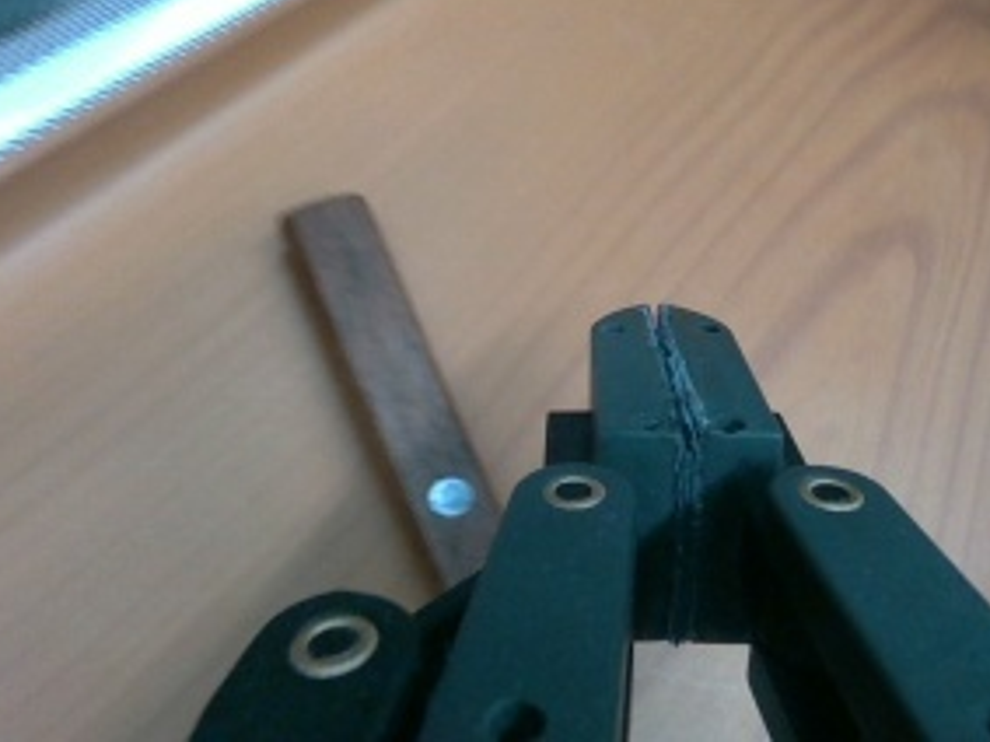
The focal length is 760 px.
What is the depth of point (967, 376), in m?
0.170
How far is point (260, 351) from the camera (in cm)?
12.9
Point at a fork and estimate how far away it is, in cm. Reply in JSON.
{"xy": [390, 376], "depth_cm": 13.0}
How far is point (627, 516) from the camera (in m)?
0.066
